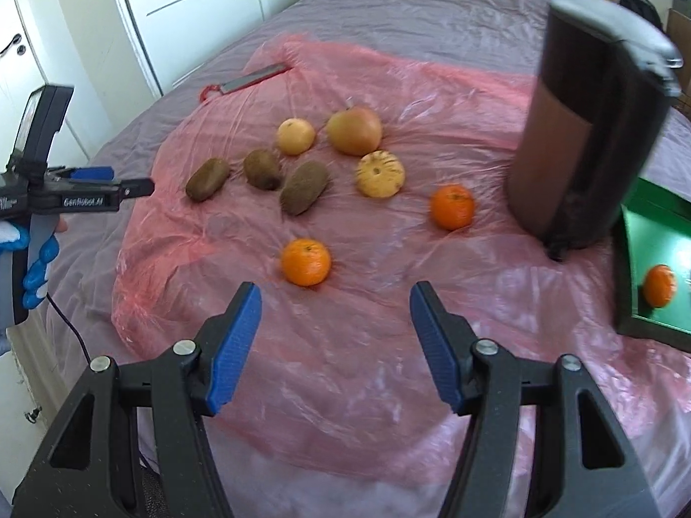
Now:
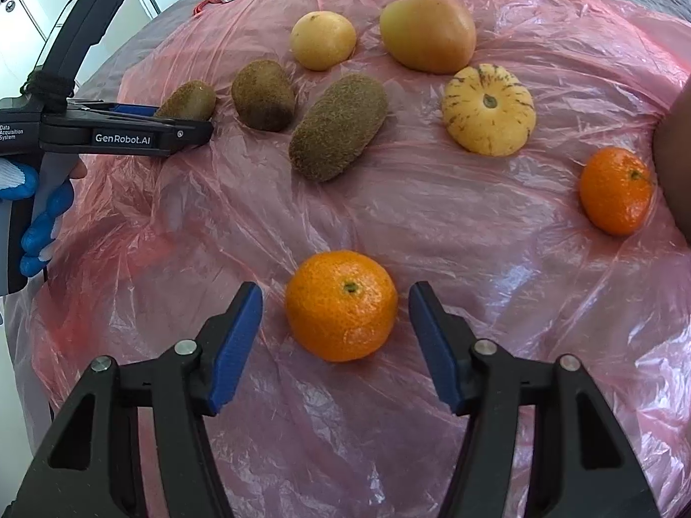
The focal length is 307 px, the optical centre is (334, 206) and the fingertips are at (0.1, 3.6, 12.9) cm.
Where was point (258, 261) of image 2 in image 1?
[266, 249]
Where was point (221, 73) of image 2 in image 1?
[232, 152]
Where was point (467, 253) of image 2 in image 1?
[362, 240]
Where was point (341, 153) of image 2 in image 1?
[304, 200]
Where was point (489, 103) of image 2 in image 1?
[376, 172]
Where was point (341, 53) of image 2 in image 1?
[306, 145]
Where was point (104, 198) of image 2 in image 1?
[163, 226]
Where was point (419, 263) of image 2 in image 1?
[339, 245]
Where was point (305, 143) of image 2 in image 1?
[286, 196]
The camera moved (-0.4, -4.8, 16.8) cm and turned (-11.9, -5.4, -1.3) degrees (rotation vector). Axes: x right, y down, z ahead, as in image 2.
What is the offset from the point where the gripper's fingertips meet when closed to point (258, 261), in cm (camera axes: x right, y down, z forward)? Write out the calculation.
Same point in image 1: (266, 249)
Lens distortion: small
With the camera's turn undone = (266, 249) rotated by (11.9, 5.4, 1.3) degrees = (296, 184)
Disparity in y = 184 - 261 = -77 px
Pixels from centre = 184 - 206 = -22 px
Depth = (focal length * move down - pixels from centre * move ahead) / disparity = (307 * (-4.8) - (-22) * 16.8) / (-77) = (-1473.6 - (-369.6)) / (-77) = -1104 / (-77) = 14.3 cm
Right of the camera = (x - centre x) * depth / focal length = (258 - 334) * 14.3 / 307 = -3.5 cm
Down from the camera = (y - centre y) * depth / focal length = (261 - 206) * 14.3 / 307 = 2.6 cm
Offset = (right, down, depth) - fingertips = (-3.5, 2.6, 14.3) - (0.1, 3.6, 12.9) = (-3.6, -1.0, 1.4) cm
Would the fingertips close on that exact spot? no
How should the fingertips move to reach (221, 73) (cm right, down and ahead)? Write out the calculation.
Same point in image 1: (232, 152)
Lens distortion: too large to triangulate
Depth by eye ≈ 23.9 cm
Right of the camera ≈ -10.0 cm
Down from the camera ≈ -11.8 cm
Offset = (right, down, depth) - fingertips = (-10.0, -11.8, 23.9) - (0.1, 3.6, 12.9) = (-10.1, -15.4, 11.0) cm
Would the fingertips close on that exact spot? no
